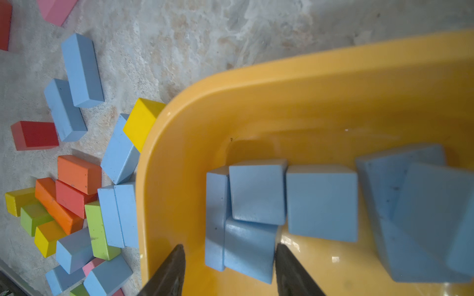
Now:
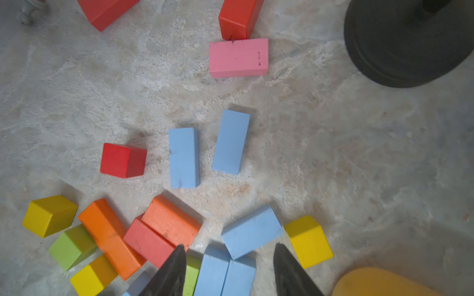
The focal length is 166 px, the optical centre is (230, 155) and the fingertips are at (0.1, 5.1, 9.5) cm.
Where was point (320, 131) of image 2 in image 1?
[143, 2]
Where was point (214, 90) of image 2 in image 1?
[65, 36]
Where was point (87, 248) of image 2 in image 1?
[38, 216]
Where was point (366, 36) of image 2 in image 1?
out of view
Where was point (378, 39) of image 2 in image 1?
out of view
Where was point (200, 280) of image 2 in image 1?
[103, 213]
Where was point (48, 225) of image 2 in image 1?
[16, 207]
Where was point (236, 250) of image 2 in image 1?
[113, 175]
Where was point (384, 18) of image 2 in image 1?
out of view
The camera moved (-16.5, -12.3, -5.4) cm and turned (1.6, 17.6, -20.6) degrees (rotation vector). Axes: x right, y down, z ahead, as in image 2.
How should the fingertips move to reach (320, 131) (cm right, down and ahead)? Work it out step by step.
Match in image 1: (143, 2)
Lens distortion: small
Without the rotation = (143, 2) rotated by (-1.6, -17.6, 20.6) degrees = (144, -49)
Parallax in y = -49 - 131 = -180 px
Pixels from centre = -49 - 155 = -204 px
Depth = (focal length * move down - pixels from centre * move ahead) / parallax = (166 * (-12.3) - (-204) * (-5.4)) / (-180) = (-2041.8 - 1101.6) / (-180) = -3143.4 / (-180) = 17.5 cm
Right of the camera = (x - centre x) * depth / focal length = (320 - 230) * 17.5 / 166 = 9.5 cm
Down from the camera = (y - centre y) * depth / focal length = (131 - 155) * 17.5 / 166 = -2.5 cm
Offset = (right, down, depth) - fingertips = (9.5, -2.5, 17.5) - (0.1, 5.1, 9.5) = (9.4, -7.6, 8.0) cm
Between the fingers? no
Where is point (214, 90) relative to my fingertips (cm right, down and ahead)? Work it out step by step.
Match in image 1: (65, 36)
Lens distortion: small
Without the rotation = (65, 36) rotated by (-1.6, -17.6, 20.6) degrees = (14, -86)
Parallax in x = 14 - 214 = -200 px
Pixels from centre = 14 - 230 = -216 px
Depth = (focal length * move right - pixels from centre * move ahead) / parallax = (166 * (-16.5) - (-216) * (-5.4)) / (-200) = (-2739 - 1166.4) / (-200) = -3905.4 / (-200) = 19.5 cm
Right of the camera: about -1.9 cm
Down from the camera: about -7.2 cm
Offset = (right, down, depth) - fingertips = (-1.9, -7.2, 19.5) - (0.1, 5.1, 9.5) = (-2.0, -12.3, 10.0) cm
Between the fingers? no
